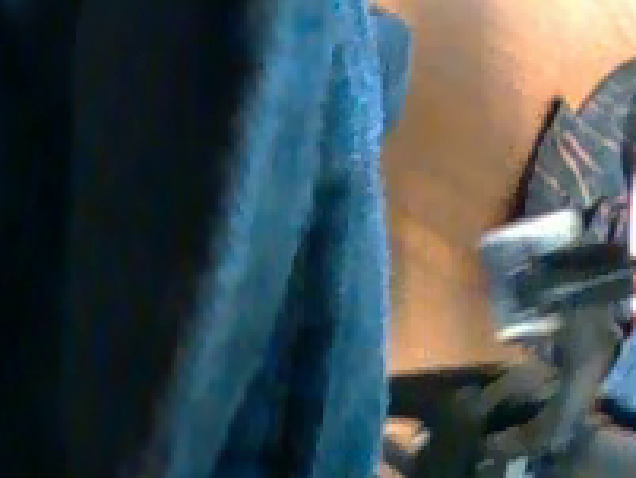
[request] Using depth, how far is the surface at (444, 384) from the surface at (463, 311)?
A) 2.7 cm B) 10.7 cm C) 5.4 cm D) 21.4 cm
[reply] D
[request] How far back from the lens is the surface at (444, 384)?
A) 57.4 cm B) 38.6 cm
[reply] B
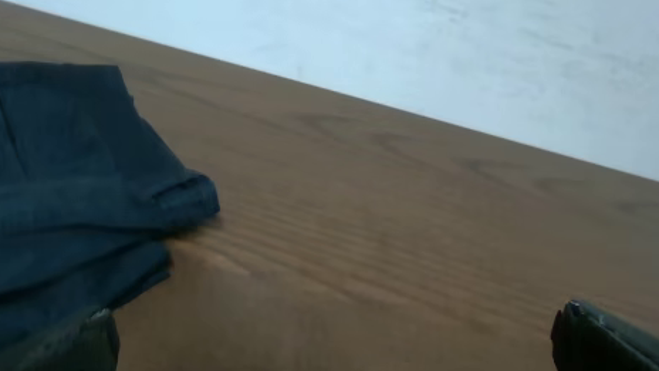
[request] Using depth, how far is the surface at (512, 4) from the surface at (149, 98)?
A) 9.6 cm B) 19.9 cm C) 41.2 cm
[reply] C
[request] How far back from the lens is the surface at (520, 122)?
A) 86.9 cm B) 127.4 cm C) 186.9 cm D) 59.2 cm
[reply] D
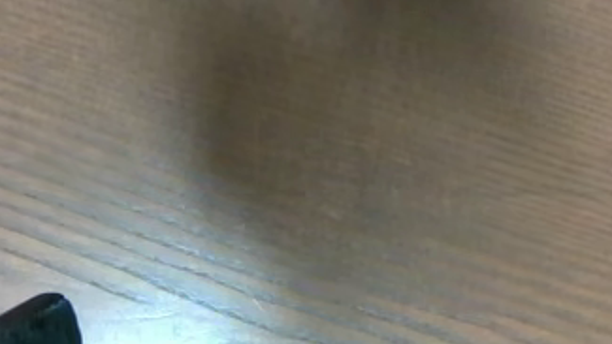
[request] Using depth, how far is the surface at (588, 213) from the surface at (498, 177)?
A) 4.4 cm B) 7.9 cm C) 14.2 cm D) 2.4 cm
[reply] A
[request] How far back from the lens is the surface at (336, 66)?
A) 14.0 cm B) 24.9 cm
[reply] B
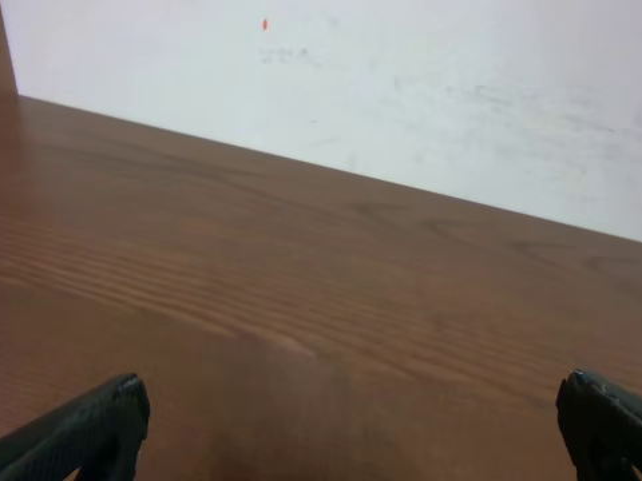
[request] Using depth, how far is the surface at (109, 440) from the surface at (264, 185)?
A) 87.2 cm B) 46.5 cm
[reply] B
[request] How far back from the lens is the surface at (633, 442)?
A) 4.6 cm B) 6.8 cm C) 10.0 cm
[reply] B
